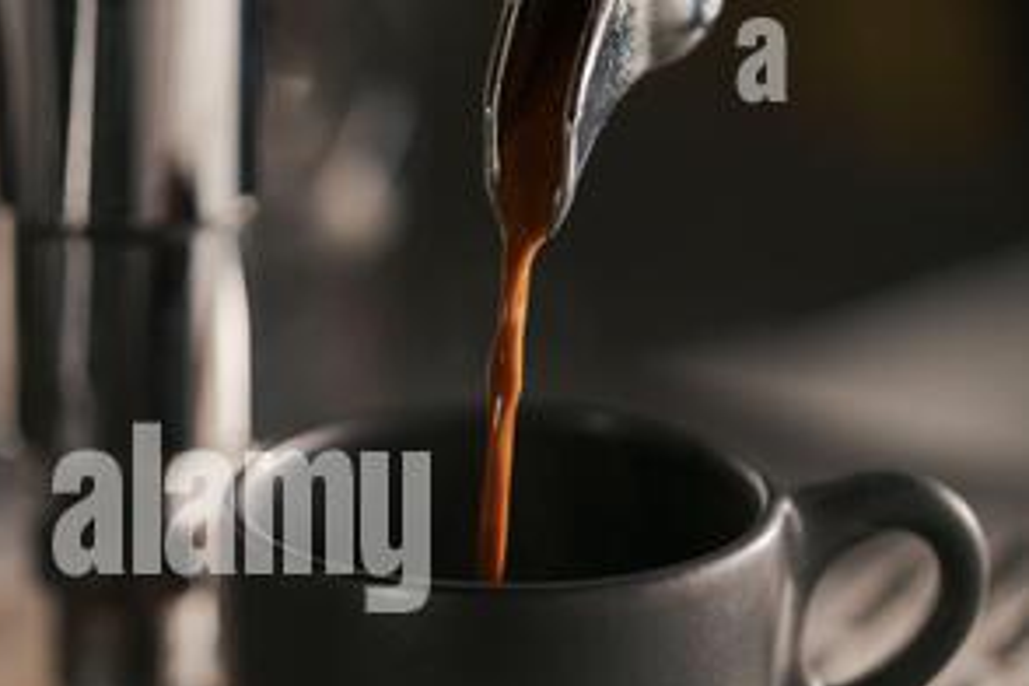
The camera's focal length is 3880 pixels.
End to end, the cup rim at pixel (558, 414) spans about 0.065 m.
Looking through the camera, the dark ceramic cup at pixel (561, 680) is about 0.417 m away.
